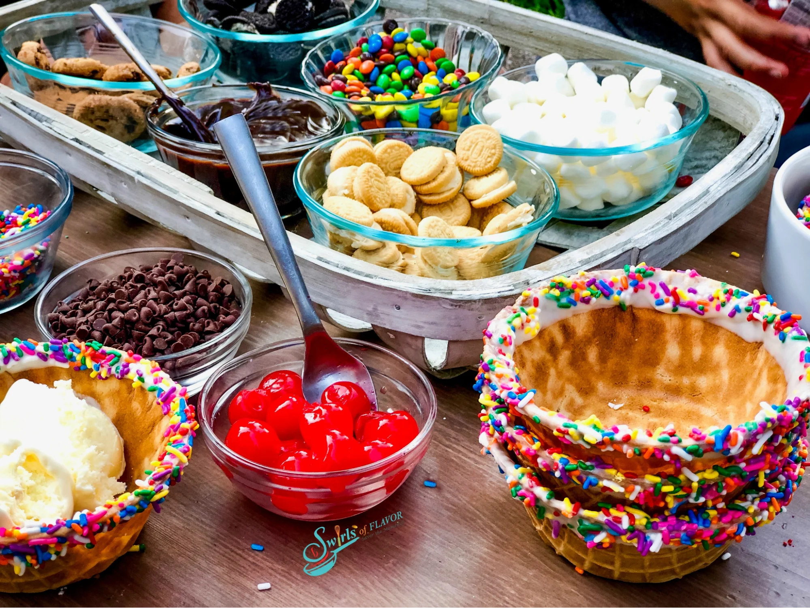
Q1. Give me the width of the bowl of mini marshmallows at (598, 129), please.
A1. 5.2 in

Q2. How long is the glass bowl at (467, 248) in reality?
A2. 5.3 in

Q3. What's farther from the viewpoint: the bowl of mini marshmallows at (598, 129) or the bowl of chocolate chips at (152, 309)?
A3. the bowl of mini marshmallows

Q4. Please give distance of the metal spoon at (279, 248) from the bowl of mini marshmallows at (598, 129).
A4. 8.7 in

